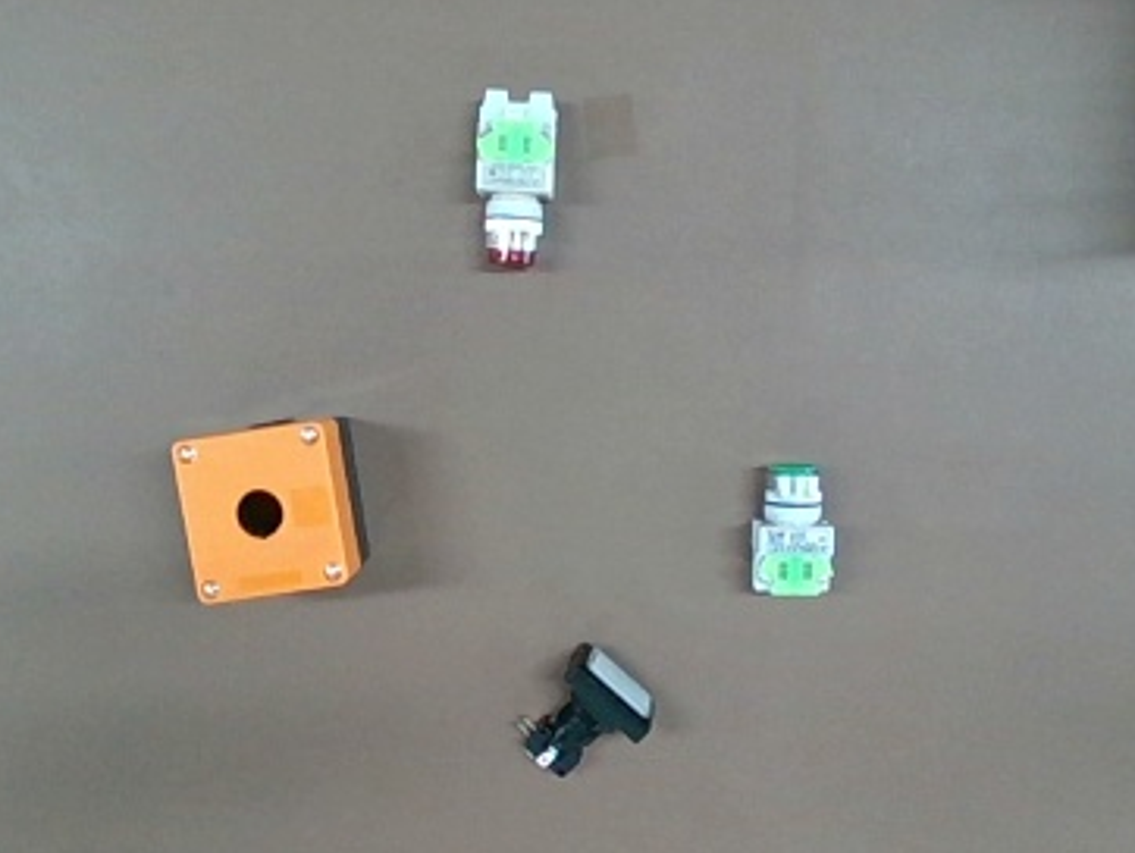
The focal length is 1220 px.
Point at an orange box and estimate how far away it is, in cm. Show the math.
Location: (268, 493)
Opposite edges: (185, 523), (358, 497)
Size in the image = √((358 - 185)² + (523 - 497)²) = 175 px
Real size ≈ 8.0 cm
Distance = focal length · real size / size in the image = 1220 · 8.0 / 175 = 55.8 cm
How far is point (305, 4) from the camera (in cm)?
59.4
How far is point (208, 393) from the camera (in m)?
0.614
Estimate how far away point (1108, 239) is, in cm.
60.6
